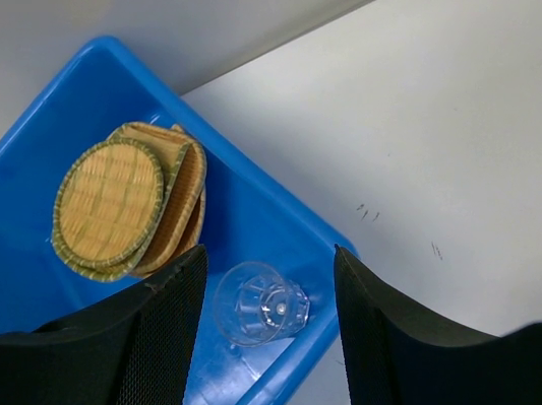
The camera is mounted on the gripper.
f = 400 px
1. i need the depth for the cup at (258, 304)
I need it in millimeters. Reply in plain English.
From the viewpoint of this photo, the cup at (258, 304) is 434mm away.
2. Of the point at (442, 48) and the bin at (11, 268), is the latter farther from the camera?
Yes.
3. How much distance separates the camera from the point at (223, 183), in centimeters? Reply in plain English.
The camera sees the point at (223, 183) at a depth of 56cm.
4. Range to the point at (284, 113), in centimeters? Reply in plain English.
The camera sees the point at (284, 113) at a depth of 56cm.
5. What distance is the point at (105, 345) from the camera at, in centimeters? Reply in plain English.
Seen from the camera, the point at (105, 345) lies at a depth of 7cm.
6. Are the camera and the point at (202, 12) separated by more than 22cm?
Yes.
